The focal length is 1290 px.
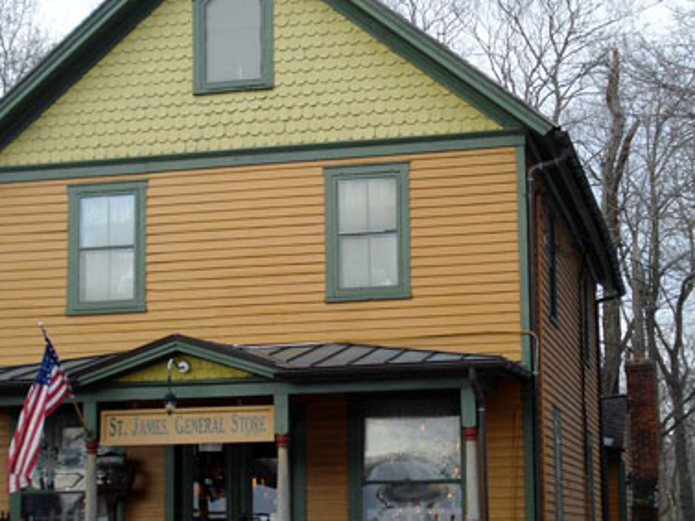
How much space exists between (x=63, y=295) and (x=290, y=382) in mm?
4007

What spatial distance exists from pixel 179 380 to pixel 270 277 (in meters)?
2.21

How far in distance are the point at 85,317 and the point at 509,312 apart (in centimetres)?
529

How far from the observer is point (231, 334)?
15.6 metres

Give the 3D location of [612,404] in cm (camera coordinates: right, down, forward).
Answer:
(521, 282, 2523)

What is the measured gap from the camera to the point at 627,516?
26.1m

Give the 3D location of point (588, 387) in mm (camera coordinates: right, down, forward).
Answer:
(3939, 2075, 20977)

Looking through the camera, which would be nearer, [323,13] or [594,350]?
[323,13]

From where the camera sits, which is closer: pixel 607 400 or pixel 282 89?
pixel 282 89

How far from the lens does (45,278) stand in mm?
16291

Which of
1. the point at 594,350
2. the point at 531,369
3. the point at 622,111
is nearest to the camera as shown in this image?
the point at 531,369

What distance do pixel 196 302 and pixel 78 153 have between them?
8.38 ft

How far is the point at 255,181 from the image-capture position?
15925mm

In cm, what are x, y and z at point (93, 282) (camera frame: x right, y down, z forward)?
(-320, 28, 1620)

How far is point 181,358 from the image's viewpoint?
1397 cm

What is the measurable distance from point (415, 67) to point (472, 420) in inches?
186

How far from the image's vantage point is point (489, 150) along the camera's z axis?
1525 centimetres

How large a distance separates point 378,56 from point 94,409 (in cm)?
548

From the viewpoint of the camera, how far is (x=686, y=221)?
3237 cm

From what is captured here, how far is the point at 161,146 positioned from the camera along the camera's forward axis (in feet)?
53.4

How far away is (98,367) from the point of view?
13.9 metres

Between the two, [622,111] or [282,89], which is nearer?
[282,89]

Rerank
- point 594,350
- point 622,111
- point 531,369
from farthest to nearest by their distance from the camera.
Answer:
point 622,111
point 594,350
point 531,369
